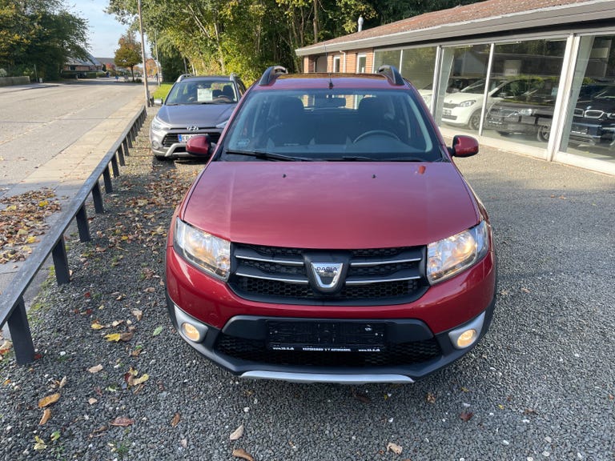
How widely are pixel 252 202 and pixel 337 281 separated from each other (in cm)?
70

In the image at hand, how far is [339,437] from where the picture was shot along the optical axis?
2342mm

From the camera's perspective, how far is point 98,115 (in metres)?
18.6

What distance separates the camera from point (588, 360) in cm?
295

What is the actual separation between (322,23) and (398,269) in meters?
29.0

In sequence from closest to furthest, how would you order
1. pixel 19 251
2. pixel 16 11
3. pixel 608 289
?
1. pixel 608 289
2. pixel 19 251
3. pixel 16 11

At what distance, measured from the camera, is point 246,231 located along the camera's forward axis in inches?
89.7

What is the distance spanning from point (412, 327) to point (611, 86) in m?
8.61

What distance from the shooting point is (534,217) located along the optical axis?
5887 mm

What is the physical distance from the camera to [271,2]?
85.0 feet

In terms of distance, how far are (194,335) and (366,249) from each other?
102cm

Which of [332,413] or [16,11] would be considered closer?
[332,413]

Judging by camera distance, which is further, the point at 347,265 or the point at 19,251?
the point at 19,251

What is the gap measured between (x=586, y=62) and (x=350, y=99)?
7.58 m

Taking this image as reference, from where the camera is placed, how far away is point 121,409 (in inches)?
98.5

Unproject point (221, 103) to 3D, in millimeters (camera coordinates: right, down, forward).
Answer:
(-1909, -2815, 9922)

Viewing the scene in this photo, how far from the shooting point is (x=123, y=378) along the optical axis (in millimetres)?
2758

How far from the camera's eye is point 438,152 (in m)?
3.21

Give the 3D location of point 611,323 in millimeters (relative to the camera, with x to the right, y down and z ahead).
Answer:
(2301, 706, 3387)

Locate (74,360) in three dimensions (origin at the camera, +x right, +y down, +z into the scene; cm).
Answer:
(-152, 85, 291)

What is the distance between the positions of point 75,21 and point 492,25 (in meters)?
70.6

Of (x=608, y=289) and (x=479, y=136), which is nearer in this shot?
(x=608, y=289)

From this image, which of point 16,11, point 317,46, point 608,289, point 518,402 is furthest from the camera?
point 16,11
